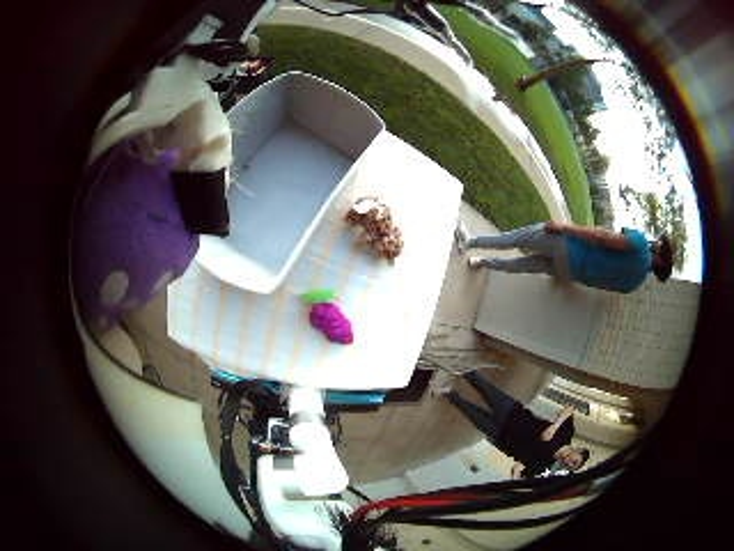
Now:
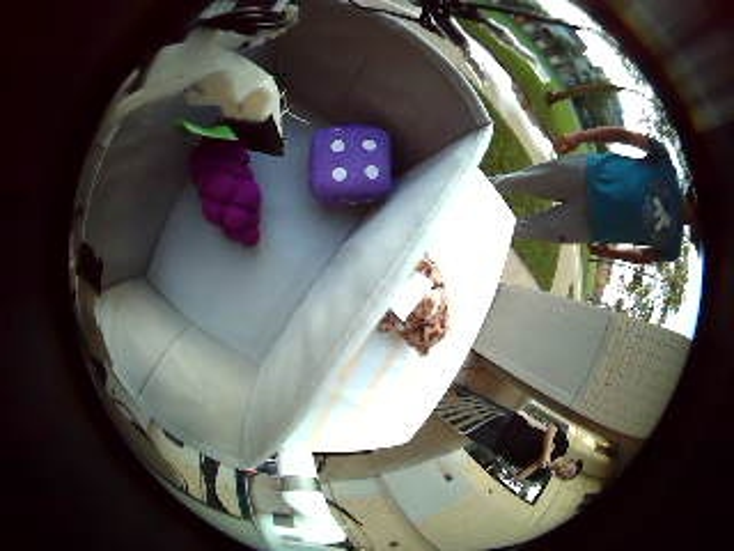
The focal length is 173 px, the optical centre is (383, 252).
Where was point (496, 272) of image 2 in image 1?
[448, 222]
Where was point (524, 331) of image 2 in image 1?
[518, 303]
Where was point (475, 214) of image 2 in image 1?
[420, 181]
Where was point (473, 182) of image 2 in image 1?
[416, 161]
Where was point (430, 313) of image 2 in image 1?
[376, 214]
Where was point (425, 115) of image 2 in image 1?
[362, 128]
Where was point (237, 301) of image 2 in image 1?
[273, 232]
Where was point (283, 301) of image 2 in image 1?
[301, 230]
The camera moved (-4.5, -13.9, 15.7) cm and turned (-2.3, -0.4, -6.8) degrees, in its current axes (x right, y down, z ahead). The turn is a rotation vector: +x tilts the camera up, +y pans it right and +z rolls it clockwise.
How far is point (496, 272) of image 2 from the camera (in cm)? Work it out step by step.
Same point in image 1: (448, 222)
Lens distortion: too large to triangulate
Depth: about 36.4 cm
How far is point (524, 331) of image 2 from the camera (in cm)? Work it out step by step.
Same point in image 1: (518, 303)
Lens distortion: too large to triangulate
Depth: about 119.6 cm
